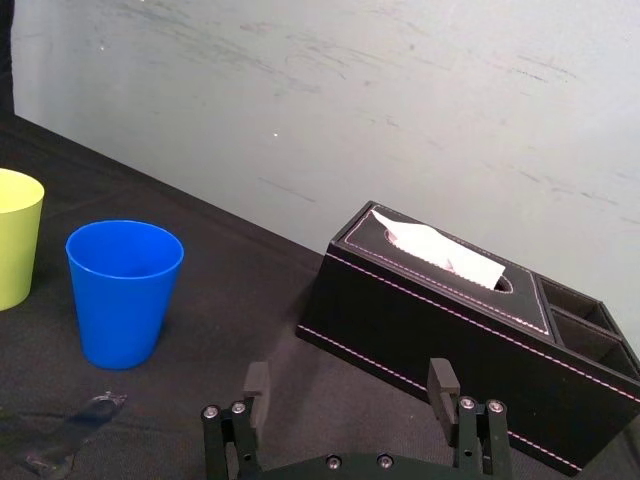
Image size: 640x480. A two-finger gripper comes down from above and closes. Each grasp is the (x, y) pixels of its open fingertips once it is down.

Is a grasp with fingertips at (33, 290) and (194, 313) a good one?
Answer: Yes

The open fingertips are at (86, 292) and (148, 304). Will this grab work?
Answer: No

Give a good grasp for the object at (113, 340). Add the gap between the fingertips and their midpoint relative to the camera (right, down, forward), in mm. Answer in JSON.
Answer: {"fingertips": [[43, 283], [194, 289]], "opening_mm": 86, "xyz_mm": [-125, 25, 247]}

